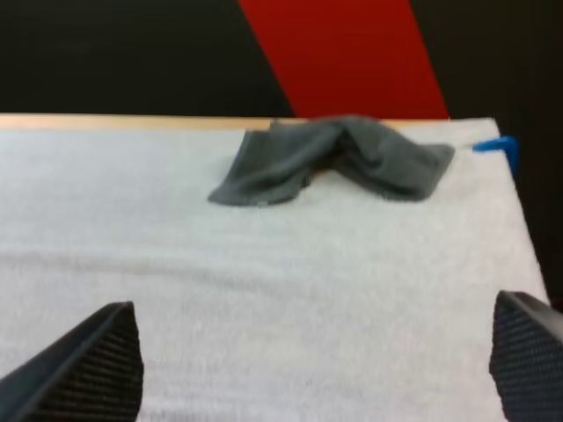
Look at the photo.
### Compared with the spot at (x=377, y=237), is the spot at (x=376, y=395) closer to the camera? Yes or no?
Yes.

